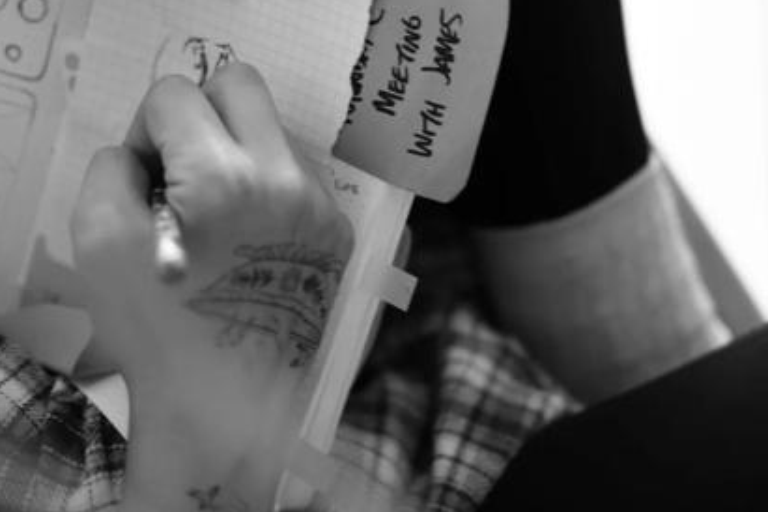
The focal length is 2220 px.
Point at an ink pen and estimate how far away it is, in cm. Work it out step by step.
Location: (167, 238)
Opposite edges: (159, 187), (174, 281)
Apparent size = sqrt((174 - 159)**2 + (281 - 187)**2) = 95 px
Real size ~ 2.9 cm
Depth = focal length * real size / apparent size = 2220 * 2.9 / 95 = 67.8 cm
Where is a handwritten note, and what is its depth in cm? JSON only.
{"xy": [425, 71], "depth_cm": 72.8}
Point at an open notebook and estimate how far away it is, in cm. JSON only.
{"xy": [27, 73], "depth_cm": 78.1}
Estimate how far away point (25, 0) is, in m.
0.77
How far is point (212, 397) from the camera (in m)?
0.71
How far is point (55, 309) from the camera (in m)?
0.80
